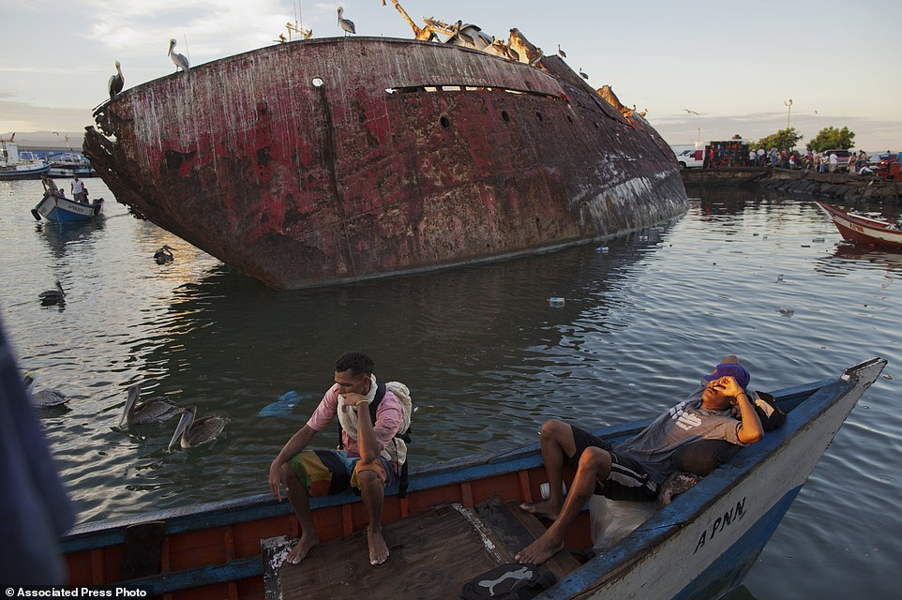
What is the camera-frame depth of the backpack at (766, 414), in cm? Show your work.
Opposite edges: (758, 391), (776, 430)
Actual size across the line of sight ≈ 31.2 cm
Apparent size = √((776 − 758)² + (430 − 391)²) = 43 px
Focal length ≈ 570 px
Depth = focal length × actual size / apparent size = 570 × 31.2 / 43 = 413.6 cm
